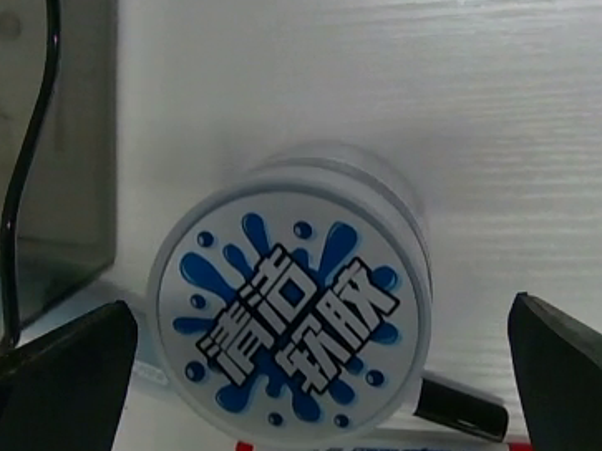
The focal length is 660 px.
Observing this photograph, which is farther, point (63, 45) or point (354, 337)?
point (63, 45)

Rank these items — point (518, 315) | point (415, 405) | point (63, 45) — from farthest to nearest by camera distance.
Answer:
point (415, 405) → point (63, 45) → point (518, 315)

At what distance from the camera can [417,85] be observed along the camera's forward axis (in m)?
0.197

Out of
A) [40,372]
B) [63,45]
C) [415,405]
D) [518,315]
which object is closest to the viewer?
[40,372]

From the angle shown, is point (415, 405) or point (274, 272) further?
point (415, 405)

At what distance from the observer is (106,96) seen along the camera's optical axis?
207mm

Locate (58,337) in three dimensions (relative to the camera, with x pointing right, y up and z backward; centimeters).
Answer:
(-4.4, -2.0, -12.1)

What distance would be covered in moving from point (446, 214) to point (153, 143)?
0.096m

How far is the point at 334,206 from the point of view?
139 millimetres

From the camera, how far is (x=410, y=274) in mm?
140

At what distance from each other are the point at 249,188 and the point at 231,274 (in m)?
0.020

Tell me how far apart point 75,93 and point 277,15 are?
0.064m

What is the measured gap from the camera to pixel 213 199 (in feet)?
0.471

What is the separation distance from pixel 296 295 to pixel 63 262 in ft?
0.317

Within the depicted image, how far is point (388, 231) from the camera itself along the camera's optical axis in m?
0.138

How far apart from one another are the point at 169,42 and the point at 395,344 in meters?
0.120

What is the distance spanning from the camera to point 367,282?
0.141m

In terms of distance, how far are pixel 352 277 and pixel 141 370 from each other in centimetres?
10.7

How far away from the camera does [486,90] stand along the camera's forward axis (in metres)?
0.194

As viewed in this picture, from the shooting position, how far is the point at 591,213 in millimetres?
198

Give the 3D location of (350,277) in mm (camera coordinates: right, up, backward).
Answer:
(11, -11, -142)

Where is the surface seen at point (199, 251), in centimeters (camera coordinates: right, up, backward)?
(-2.2, -0.6, -14.6)

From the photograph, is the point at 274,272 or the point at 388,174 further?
the point at 388,174
